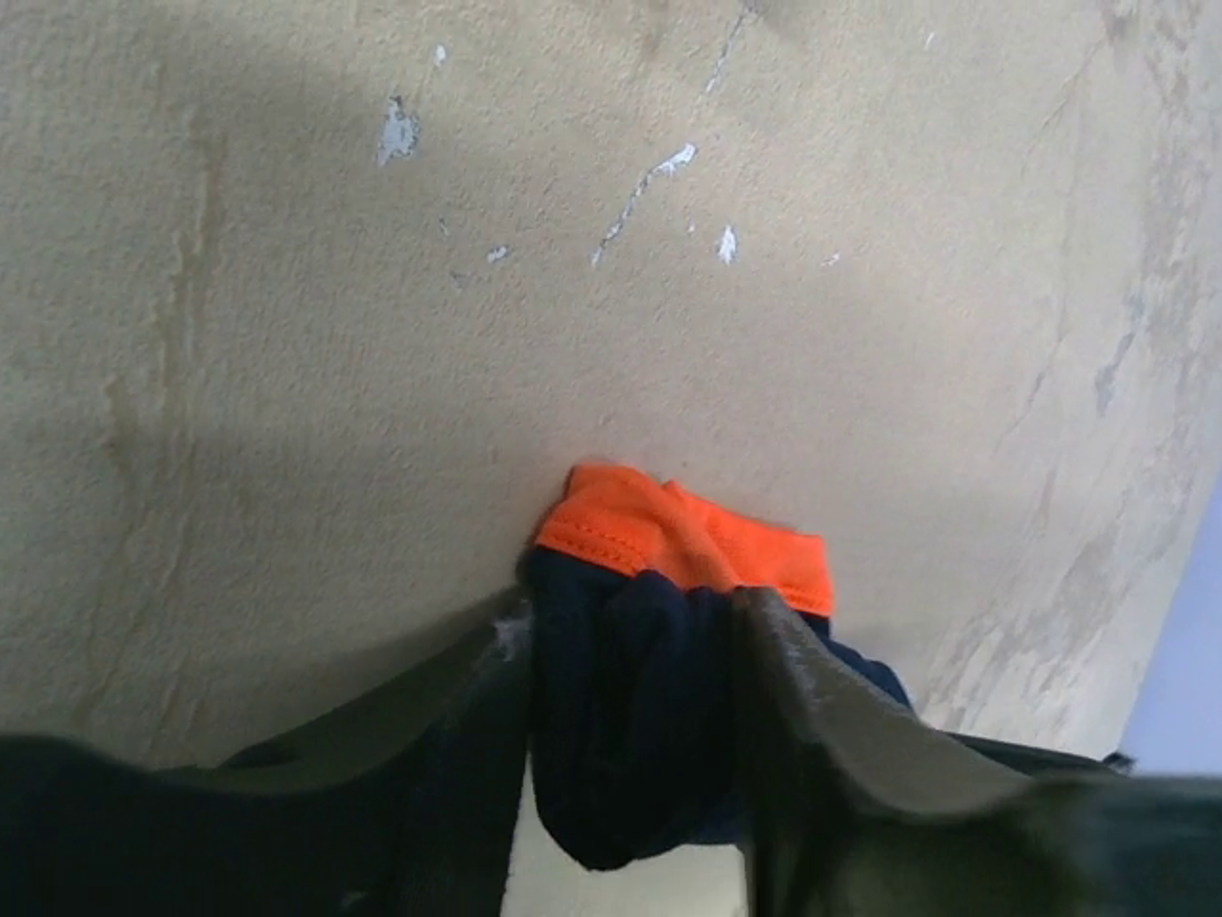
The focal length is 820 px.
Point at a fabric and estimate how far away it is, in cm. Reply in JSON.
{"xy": [640, 558], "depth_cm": 14.8}
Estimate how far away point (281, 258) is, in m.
0.105
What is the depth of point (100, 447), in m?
0.096
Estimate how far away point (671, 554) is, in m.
0.151
